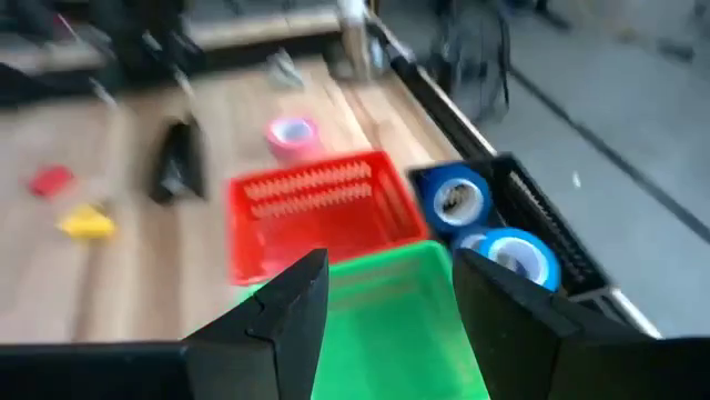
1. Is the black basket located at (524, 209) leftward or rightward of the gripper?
right
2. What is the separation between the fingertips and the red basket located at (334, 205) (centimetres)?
27.2 centimetres
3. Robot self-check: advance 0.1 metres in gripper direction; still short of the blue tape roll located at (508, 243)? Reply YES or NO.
YES
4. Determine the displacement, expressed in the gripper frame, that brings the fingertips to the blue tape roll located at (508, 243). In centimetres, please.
right 10.5 centimetres, down 7.5 centimetres, forward 15.7 centimetres
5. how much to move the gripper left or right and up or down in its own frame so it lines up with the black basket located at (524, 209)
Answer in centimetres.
right 14.3 centimetres, down 7.1 centimetres
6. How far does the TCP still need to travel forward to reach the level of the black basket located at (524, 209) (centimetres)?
21.9 centimetres
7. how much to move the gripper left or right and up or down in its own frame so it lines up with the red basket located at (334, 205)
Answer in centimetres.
left 3.8 centimetres, down 8.2 centimetres
